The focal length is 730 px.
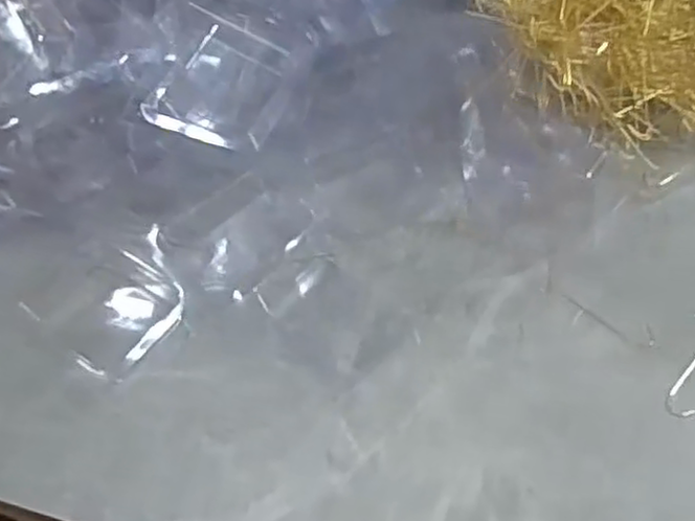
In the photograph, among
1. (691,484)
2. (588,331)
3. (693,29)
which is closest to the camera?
(691,484)

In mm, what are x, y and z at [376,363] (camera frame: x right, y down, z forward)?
(15, 54, 384)

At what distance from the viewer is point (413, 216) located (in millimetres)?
442

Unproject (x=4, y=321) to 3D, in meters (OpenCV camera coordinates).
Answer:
(-0.194, 0.035, 0.424)

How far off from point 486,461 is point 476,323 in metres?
0.077

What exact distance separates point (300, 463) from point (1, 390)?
171 millimetres

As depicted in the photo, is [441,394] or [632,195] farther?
[632,195]

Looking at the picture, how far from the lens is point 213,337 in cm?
40.4

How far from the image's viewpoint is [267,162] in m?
0.471

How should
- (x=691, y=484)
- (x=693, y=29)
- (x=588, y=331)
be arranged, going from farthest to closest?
(x=693, y=29), (x=588, y=331), (x=691, y=484)

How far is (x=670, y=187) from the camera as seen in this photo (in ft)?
1.425

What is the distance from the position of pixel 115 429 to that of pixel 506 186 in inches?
10.17

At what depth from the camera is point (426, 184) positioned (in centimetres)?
45.5

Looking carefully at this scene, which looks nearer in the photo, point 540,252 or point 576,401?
point 576,401

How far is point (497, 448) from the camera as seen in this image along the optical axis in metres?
0.351

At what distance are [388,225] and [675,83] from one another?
19.3cm

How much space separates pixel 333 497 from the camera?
34.3 centimetres

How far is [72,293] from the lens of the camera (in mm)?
430

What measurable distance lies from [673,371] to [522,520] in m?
0.110

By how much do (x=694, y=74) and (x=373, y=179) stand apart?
0.205m

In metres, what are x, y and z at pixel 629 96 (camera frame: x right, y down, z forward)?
(0.169, -0.098, 0.431)

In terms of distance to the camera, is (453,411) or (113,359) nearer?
(453,411)

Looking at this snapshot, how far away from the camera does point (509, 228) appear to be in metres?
0.426
